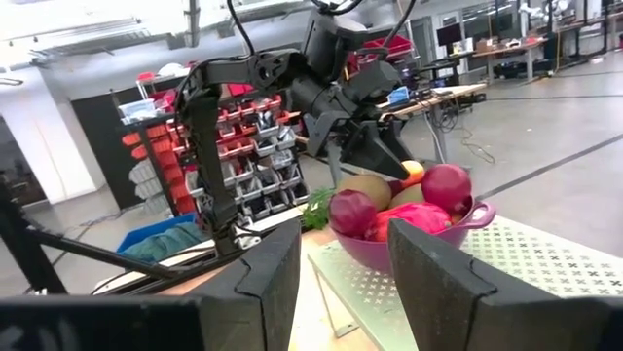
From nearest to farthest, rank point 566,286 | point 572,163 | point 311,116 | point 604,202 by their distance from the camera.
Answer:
point 566,286 → point 311,116 → point 604,202 → point 572,163

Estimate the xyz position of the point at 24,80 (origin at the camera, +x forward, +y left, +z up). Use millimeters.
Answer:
(4302, 3976, 1337)

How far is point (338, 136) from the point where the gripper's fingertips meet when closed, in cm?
26.1

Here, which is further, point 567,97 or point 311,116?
point 567,97

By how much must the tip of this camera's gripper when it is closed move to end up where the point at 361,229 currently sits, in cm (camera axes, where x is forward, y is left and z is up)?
(20.1, -3.7, -3.3)

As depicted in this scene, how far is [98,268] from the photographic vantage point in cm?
293.2

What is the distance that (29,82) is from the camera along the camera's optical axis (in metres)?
4.323

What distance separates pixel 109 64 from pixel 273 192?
12.842 ft

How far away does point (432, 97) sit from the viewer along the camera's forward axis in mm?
2754

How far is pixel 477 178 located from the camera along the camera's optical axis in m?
2.794

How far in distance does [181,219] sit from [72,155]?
327.2 centimetres

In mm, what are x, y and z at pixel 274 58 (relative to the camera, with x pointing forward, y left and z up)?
(437, 55, 166)

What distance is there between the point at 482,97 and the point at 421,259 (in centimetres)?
357.1

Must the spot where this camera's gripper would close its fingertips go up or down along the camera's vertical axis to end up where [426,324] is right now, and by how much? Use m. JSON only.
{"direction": "down", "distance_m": 0.018}

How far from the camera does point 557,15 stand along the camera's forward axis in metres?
5.366

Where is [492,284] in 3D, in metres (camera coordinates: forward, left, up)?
(0.062, -0.035, -0.021)

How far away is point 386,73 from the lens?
375 millimetres

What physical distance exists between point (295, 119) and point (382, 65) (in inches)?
87.47

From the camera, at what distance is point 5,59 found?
4124 millimetres

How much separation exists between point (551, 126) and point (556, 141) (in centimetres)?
58.6

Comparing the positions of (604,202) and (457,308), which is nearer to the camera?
(457,308)

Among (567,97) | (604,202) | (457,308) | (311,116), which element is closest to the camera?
(457,308)

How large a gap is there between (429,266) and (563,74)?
735.2 centimetres

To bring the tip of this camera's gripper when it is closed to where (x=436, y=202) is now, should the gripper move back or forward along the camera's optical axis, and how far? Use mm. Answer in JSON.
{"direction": "forward", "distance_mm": 205}

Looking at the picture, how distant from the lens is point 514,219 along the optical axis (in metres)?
2.082

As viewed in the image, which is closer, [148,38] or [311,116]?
[311,116]

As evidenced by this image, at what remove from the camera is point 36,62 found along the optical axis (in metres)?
4.369
